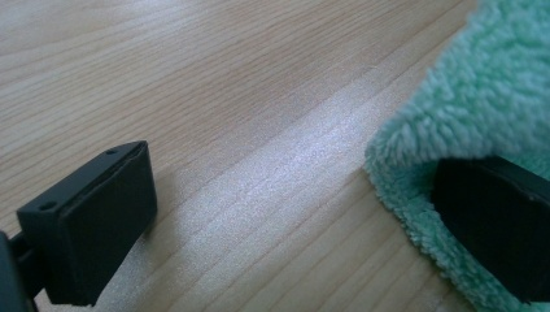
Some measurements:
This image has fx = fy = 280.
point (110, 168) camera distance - 0.07 m
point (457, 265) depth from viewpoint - 0.08 m
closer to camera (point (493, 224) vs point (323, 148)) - point (493, 224)
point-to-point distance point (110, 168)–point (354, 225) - 0.07 m
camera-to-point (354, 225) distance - 0.09 m
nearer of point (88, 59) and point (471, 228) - point (471, 228)
